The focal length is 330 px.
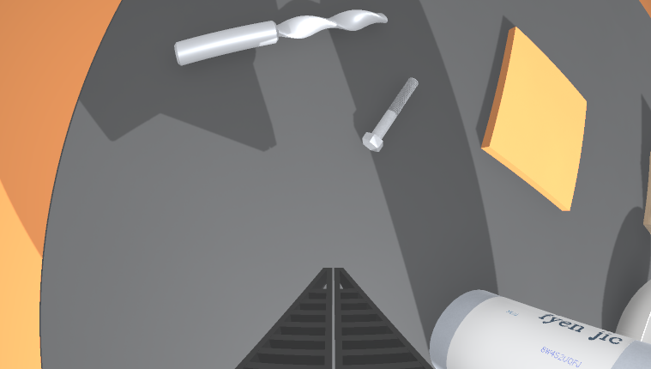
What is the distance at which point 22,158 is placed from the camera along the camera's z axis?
0.550 m

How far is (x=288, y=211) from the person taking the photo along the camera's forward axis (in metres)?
0.124

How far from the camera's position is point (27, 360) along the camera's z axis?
521mm

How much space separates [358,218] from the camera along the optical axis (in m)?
0.132

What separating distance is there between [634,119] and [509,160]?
229mm

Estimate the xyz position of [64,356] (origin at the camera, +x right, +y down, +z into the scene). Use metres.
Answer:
(-0.113, 0.074, 0.095)

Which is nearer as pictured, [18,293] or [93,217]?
[93,217]

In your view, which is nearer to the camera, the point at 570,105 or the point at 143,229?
the point at 143,229

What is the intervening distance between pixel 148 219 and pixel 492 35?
19.6 cm

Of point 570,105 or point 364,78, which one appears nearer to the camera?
point 364,78

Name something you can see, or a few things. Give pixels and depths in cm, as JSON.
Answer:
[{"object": "tile", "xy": [536, 121], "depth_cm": 15.6}, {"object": "bolt", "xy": [388, 117], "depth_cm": 13.0}, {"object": "bowl", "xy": [643, 307], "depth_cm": 17.0}]

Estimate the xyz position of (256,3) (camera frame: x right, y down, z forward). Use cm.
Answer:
(-2.9, -7.7, 12.2)

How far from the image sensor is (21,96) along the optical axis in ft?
1.791

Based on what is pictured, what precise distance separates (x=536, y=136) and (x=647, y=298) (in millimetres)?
207

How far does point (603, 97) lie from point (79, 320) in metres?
0.369

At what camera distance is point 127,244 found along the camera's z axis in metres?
0.107

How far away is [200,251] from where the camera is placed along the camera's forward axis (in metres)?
0.115

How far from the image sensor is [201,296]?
114 mm
